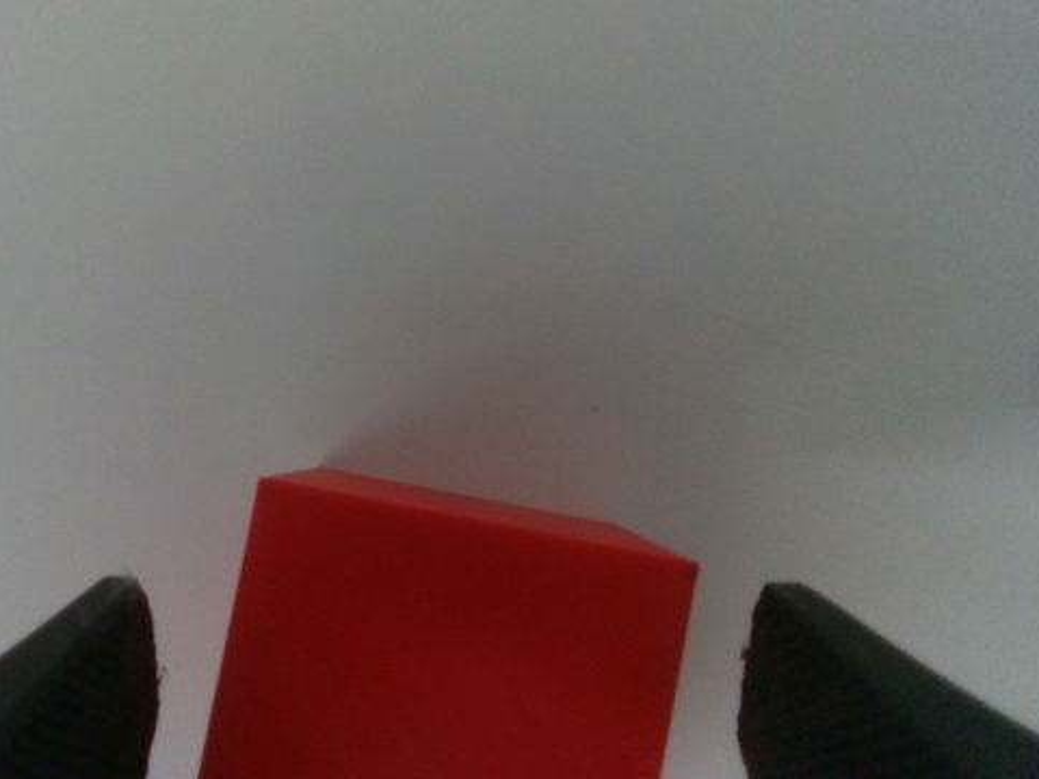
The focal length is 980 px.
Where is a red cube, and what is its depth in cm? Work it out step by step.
Pixel: (451, 630)
Opposite edges: (233, 617), (674, 699)
Size in the image = sqrt((674 - 233)^2 + (699 - 617)^2) = 449 px
Actual size ≈ 4.9 cm
Distance from the camera = focal length * actual size / size in the image = 980 * 4.9 / 449 = 10.7 cm
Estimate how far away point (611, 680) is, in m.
0.11
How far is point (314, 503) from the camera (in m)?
0.11
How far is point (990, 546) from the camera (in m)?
0.15
